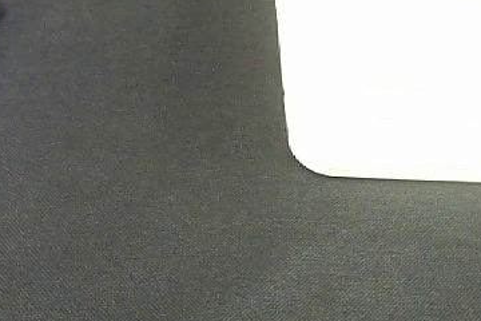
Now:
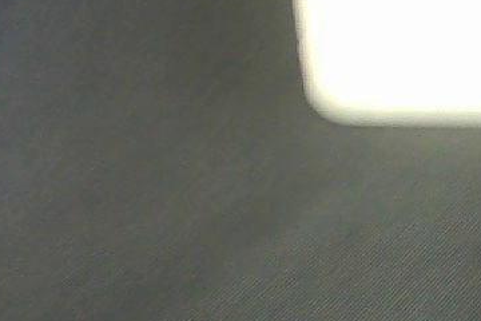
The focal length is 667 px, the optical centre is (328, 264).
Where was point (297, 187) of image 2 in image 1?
[270, 244]
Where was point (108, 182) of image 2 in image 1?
[81, 235]
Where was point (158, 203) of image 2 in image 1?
[130, 257]
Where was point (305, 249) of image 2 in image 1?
[276, 304]
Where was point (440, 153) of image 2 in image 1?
[410, 214]
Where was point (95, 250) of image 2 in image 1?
[63, 302]
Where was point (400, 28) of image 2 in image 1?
[372, 95]
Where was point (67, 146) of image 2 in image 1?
[41, 200]
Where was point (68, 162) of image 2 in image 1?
[41, 215]
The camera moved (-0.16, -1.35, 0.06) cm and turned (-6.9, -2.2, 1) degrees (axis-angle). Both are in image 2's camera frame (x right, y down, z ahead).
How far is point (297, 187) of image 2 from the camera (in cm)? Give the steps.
Same point in image 1: (270, 244)
Lens distortion: small
With the camera's turn undone = (270, 244) rotated by (6.9, 2.2, -1) degrees = (294, 164)
Disparity in y = 164 − 187 = -23 px
Pixels from centre = 164 − 264 = -100 px
Depth = (focal length × move down − pixels from centre × move ahead) ÷ disparity = (667 × (-1.35) − (-100) × 0.06) ÷ (-23) = (-900.45 − (-6)) ÷ (-23) = -894.45 ÷ (-23) = 38.9 cm
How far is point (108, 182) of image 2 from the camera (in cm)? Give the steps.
Same point in image 1: (81, 235)
Lens distortion: small
With the camera's turn undone = (81, 235) rotated by (6.9, 2.2, -1) degrees = (106, 159)
Disparity in y = 159 − 182 = -23 px
Pixels from centre = 159 − 264 = -105 px
Depth = (focal length × move down − pixels from centre × move ahead) ÷ disparity = (667 × (-1.35) − (-105) × 0.06) ÷ (-23) = (-900.45 − (-6.3)) ÷ (-23) = -894.15 ÷ (-23) = 38.9 cm
